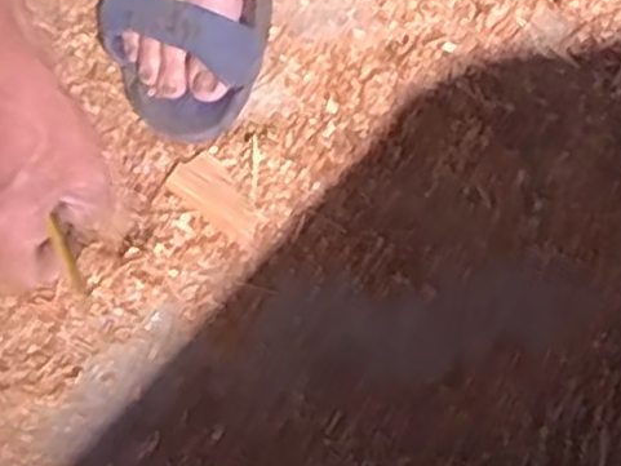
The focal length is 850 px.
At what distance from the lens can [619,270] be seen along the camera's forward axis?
1.787 ft

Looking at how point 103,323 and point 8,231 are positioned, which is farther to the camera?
point 103,323

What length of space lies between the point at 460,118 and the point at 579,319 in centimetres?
15.6

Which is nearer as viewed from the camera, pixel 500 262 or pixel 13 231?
pixel 13 231

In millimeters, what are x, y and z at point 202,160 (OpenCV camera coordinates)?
(-70, -47, 565)

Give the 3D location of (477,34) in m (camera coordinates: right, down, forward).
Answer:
(0.116, -0.138, 0.593)

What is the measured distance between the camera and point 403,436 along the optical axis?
51.9 cm

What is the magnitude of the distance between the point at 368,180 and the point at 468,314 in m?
0.11

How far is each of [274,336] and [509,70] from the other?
24.3 centimetres

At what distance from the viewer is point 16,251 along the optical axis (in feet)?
1.56

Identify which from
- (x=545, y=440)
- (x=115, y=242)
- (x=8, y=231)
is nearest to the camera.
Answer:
(x=8, y=231)

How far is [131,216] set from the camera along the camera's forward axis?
566mm

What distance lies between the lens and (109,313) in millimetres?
549

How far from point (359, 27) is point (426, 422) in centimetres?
27.5

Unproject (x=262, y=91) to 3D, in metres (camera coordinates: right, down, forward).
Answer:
(-0.032, -0.097, 0.591)

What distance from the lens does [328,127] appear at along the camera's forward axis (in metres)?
0.58

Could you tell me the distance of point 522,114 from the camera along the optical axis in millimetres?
576

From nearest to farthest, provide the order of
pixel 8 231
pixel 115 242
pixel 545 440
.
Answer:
pixel 8 231, pixel 545 440, pixel 115 242

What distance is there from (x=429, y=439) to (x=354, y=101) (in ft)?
0.75

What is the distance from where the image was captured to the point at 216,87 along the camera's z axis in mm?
564

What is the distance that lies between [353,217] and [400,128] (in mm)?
71

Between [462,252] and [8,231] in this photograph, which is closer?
[8,231]

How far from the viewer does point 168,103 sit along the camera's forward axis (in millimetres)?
572
